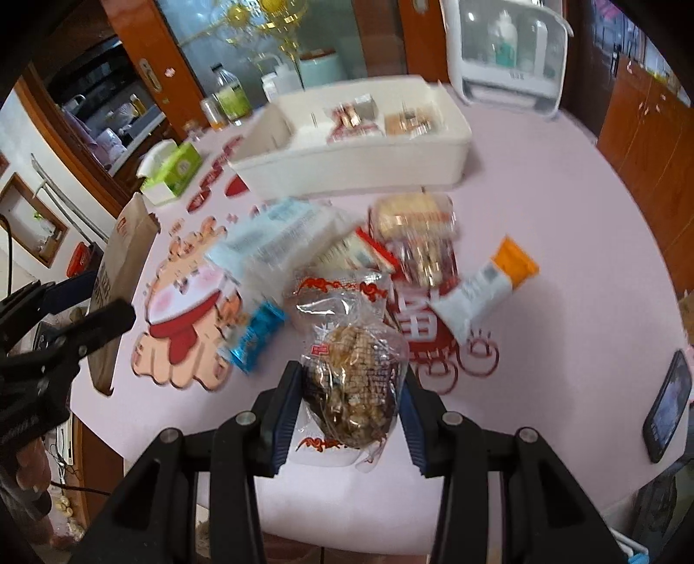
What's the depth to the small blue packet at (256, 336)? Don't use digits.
Ten inches.
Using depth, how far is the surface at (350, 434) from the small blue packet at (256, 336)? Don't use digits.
Seven inches.
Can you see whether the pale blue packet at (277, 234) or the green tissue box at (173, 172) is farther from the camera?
The green tissue box.
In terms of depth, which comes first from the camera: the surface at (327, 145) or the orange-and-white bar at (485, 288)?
The orange-and-white bar at (485, 288).
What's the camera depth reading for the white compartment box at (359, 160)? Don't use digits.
Eleven inches.
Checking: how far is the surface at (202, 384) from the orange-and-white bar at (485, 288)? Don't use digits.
Thirteen inches.
